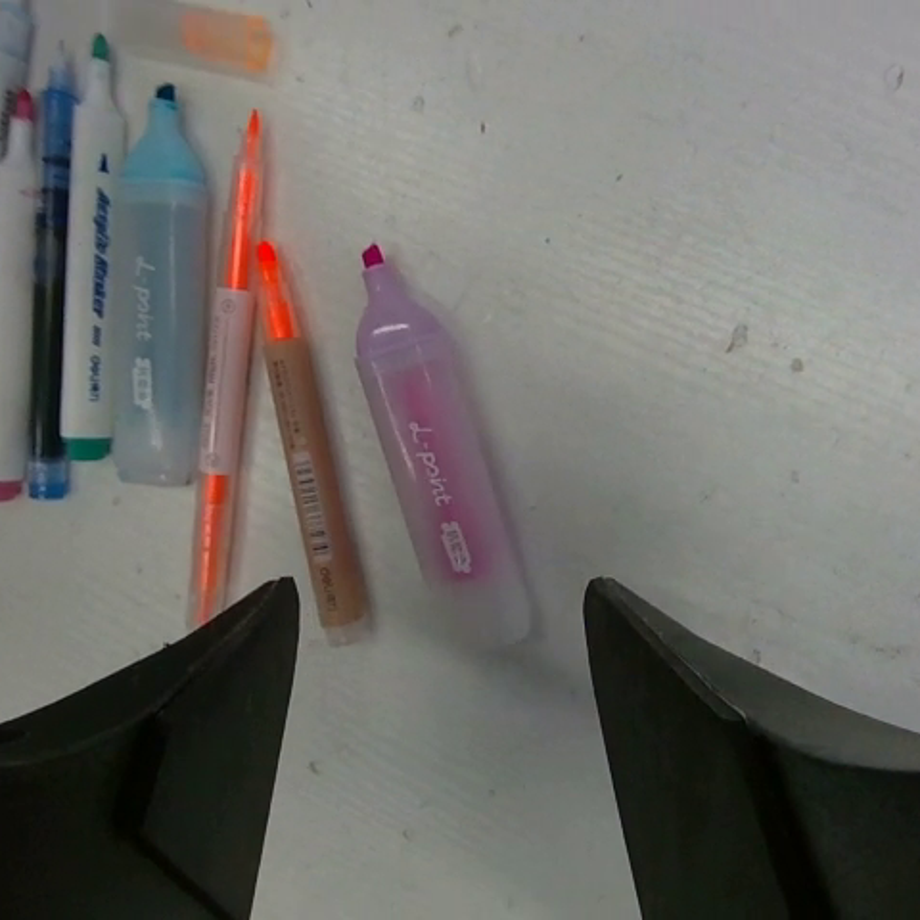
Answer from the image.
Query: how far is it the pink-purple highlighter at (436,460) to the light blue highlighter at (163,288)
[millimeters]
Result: Looks like 83 mm.
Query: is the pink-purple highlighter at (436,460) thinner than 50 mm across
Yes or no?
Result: yes
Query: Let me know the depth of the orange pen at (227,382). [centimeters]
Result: The depth is 19.7 cm.
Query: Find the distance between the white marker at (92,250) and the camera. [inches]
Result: Somewhere near 7.8 in.
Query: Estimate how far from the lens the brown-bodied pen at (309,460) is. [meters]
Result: About 0.194 m.
